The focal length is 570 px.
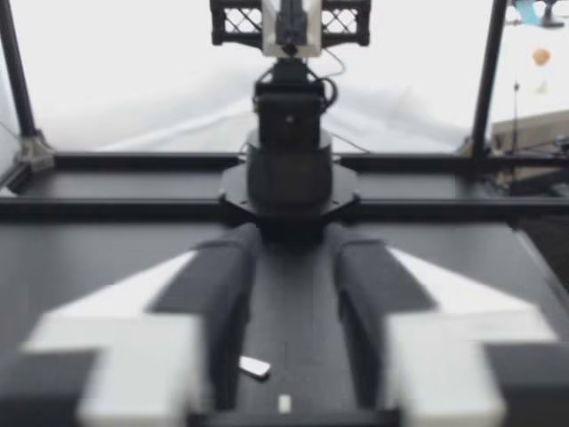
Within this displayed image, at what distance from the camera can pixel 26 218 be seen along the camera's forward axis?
688 mm

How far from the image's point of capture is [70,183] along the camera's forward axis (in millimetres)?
763

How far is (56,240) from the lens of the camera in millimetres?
644

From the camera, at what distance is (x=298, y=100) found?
0.564 meters

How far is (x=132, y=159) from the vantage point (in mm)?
812

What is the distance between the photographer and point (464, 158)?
2.774 feet
